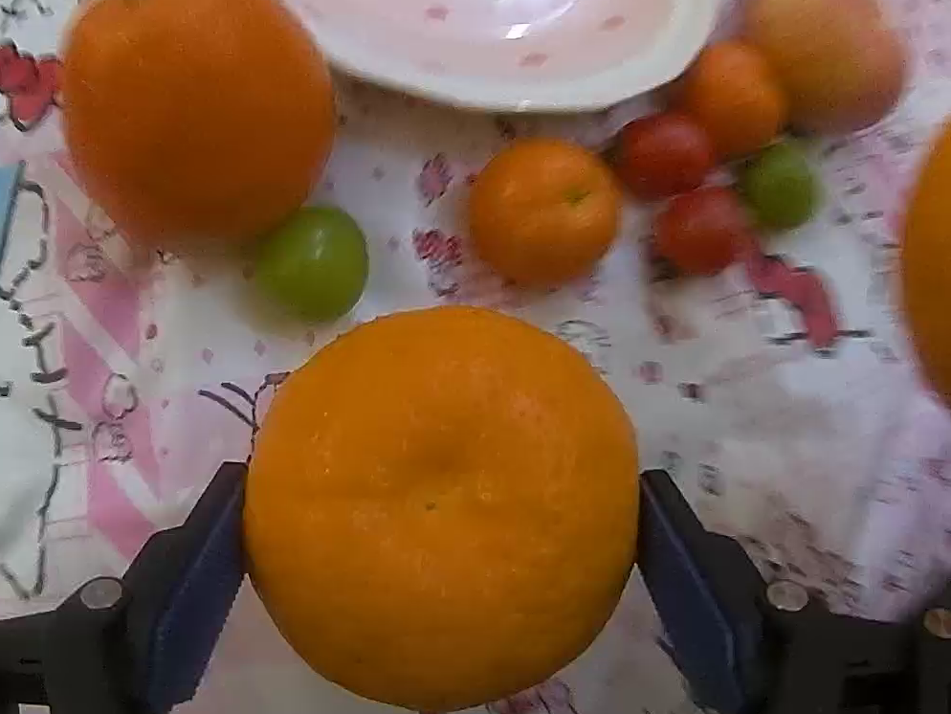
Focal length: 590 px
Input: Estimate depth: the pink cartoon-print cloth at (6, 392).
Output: 15.0 centimeters
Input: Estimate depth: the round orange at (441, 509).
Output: 9.7 centimeters
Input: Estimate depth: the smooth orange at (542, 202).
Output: 16.7 centimeters
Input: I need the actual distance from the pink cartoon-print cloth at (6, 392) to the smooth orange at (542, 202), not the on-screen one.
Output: 17.9 centimeters
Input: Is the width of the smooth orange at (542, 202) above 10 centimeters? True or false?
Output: false
